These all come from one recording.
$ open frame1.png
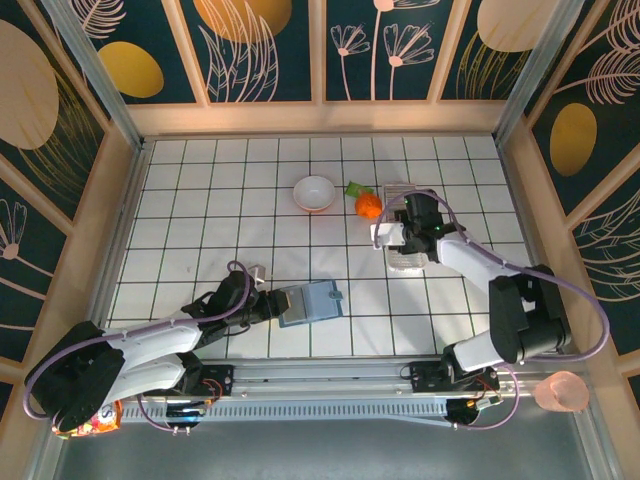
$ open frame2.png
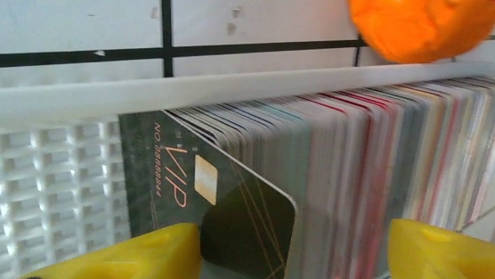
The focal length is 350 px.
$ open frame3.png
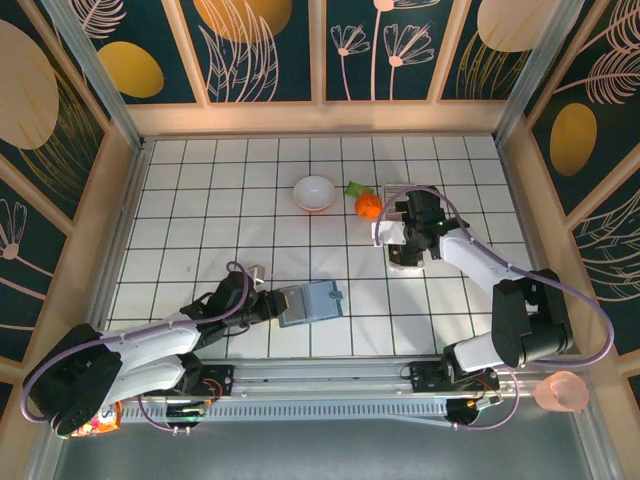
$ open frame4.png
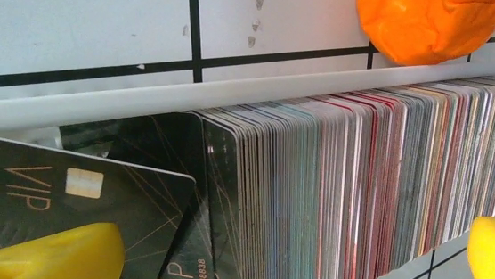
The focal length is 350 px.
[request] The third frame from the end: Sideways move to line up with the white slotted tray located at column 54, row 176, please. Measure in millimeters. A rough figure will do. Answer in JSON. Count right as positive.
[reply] {"right_mm": -78}
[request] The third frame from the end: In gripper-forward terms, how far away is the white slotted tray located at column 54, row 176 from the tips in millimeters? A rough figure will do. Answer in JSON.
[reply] {"result_mm": 25}
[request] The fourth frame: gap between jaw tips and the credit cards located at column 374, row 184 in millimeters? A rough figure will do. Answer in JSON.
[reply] {"result_mm": 56}
